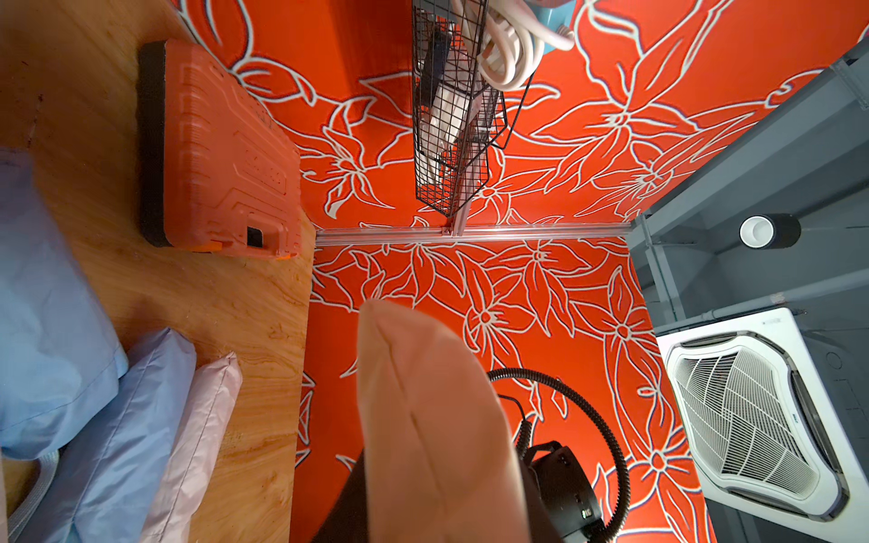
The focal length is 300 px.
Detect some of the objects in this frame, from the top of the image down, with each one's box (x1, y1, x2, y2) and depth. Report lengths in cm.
white coiled cable: [452, 0, 574, 91]; 23.6 cm
orange plastic tool case: [138, 40, 301, 258]; 32.2 cm
blue fabric pouch: [18, 329, 196, 543]; 20.7 cm
pink fabric pouch: [140, 352, 242, 543]; 32.0 cm

